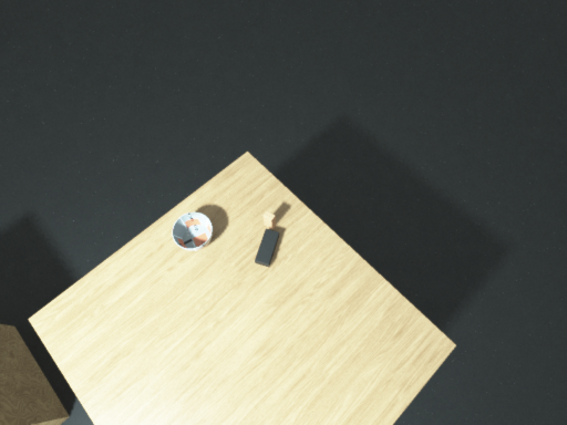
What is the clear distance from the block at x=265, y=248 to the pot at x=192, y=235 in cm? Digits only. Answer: 12.9
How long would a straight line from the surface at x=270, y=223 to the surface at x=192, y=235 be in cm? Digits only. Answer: 22.3
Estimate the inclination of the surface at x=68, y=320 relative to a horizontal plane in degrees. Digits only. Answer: 0
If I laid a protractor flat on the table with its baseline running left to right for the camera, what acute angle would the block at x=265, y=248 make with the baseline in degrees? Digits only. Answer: 73
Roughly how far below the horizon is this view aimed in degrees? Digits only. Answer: 66
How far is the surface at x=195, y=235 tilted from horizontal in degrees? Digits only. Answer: 0
